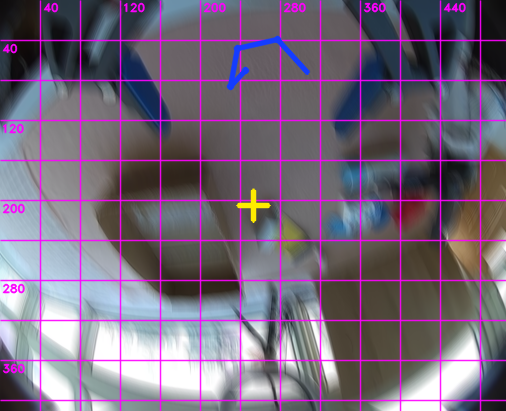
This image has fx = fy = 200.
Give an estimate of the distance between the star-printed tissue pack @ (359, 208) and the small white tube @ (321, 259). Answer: About 15.2 cm apart.
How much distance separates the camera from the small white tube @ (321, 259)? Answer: I'd estimate 38.5 cm.
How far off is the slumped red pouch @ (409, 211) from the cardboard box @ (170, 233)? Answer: The distance is about 47.2 cm.
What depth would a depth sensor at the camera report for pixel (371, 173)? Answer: It's about 25.7 cm away.
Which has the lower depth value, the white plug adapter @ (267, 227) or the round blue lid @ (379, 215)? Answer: The white plug adapter, I think.
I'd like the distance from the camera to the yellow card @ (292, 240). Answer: I'd say 34.3 cm.
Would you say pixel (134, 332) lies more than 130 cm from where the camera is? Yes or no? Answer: no
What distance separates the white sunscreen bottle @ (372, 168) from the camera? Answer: About 25.7 cm from the camera.
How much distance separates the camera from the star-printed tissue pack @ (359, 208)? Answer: 29.6 cm, roughly.
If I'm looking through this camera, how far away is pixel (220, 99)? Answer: 20.4 cm.
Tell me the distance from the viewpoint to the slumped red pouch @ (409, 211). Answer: Maybe 31.4 cm.
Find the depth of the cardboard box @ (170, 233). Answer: About 30.4 cm from the camera.
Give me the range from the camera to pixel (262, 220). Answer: I'd estimate 30.0 cm.
